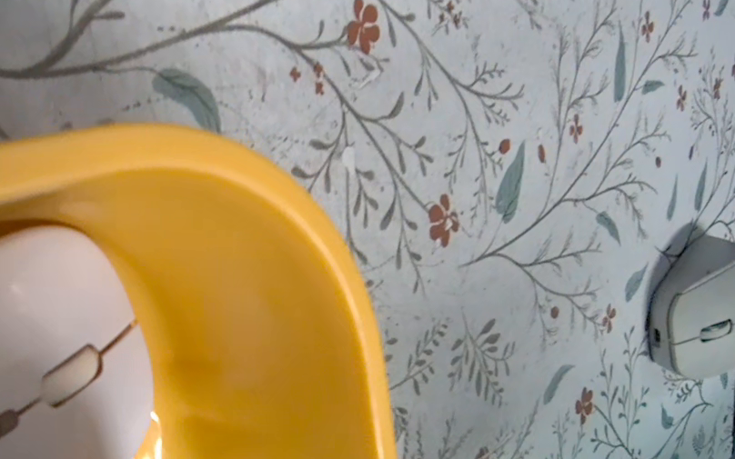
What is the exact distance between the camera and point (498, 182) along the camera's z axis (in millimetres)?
281

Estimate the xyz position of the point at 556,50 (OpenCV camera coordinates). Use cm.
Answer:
(7.2, -6.7, 31.2)

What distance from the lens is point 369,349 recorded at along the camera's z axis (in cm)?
11.5

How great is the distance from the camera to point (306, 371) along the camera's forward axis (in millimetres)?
122

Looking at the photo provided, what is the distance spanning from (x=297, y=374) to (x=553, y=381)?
0.23 metres

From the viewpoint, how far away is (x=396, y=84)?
227 mm

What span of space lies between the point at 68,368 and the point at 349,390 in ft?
0.18

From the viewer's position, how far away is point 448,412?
25.9 cm

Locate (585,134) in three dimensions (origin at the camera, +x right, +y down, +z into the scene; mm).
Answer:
(92, -37, 338)

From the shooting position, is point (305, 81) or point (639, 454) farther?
point (639, 454)

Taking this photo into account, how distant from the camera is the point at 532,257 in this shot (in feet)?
1.01

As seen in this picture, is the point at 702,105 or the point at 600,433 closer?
the point at 600,433

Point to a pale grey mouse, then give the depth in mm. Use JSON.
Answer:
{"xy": [709, 307], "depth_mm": 407}

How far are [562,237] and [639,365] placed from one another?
128mm

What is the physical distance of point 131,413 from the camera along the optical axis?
0.12m

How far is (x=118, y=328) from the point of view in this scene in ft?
0.39

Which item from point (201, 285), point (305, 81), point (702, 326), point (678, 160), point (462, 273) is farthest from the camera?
point (678, 160)

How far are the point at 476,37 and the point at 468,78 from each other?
15 mm
